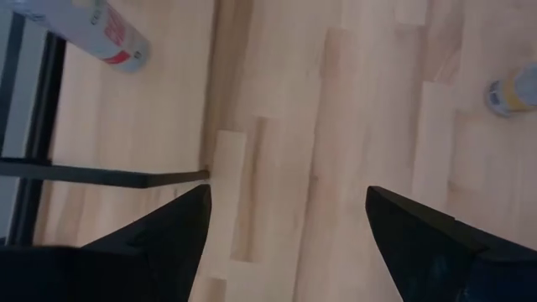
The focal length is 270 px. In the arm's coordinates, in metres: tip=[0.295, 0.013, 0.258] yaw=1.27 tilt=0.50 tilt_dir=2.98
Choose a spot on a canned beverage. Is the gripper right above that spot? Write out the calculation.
Canned beverage: at (512, 99)
Where the gripper would land: (293, 195)
Offset right in the image ≈ 0.268 m
Offset up in the image ≈ 0.117 m
Image right, in the arm's axes = (cos(yaw), sin(yaw)) = (cos(1.27), sin(1.27)) = (0.296, 0.955)
Image up, in the arm's axes = (-sin(yaw), cos(yaw)) = (-0.955, 0.296)
Move = offset right * image right + offset up * image up = 0.268 * (0.296, 0.955) + 0.117 * (-0.955, 0.296) = (-0.032, 0.291) m
Goal = tip + move = (0.295, 0.013) + (-0.032, 0.291) = (0.263, 0.304) m
Length of the move = sqrt((-0.032)^2 + 0.291^2) = 0.293 m
Lined up (within 0.02 m)? 0.293 >= 0.02, so no
